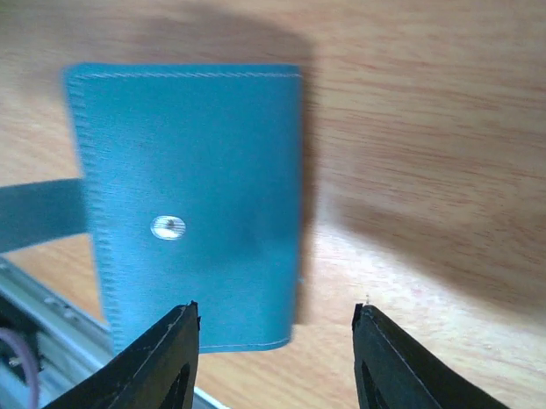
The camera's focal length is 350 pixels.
- The surface at column 44, row 7 is how far from the surface at column 395, row 104?
- The surface at column 44, row 7 lies at a distance from the surface at column 395, row 104 of about 0.191 meters.
- What depth would a depth sensor at the camera report for the surface at column 48, row 149?
- From the viewpoint of this photo, the surface at column 48, row 149 is 0.214 meters away.
- From where this photo was taken, how far away is the surface at column 44, row 7?
- In camera coordinates, the surface at column 44, row 7 has a depth of 0.181 meters.
- What's the 3D distance the surface at column 129, row 184 to the surface at column 355, row 23?
- The distance from the surface at column 129, row 184 to the surface at column 355, row 23 is 0.086 meters.
- For this image, determine the depth of the surface at column 129, row 184.
- The distance between the lens and the surface at column 129, row 184 is 0.109 meters.
- How far are the surface at column 517, row 271 and the surface at column 46, row 260 from each other?
- The actual distance between the surface at column 517, row 271 and the surface at column 46, row 260 is close to 0.286 meters.
- From the camera, how far is the surface at column 46, row 260?
- From the viewpoint of this photo, the surface at column 46, row 260 is 0.254 meters away.
- What's the range from the camera to the surface at column 395, row 104?
- From the viewpoint of this photo, the surface at column 395, row 104 is 0.104 meters away.
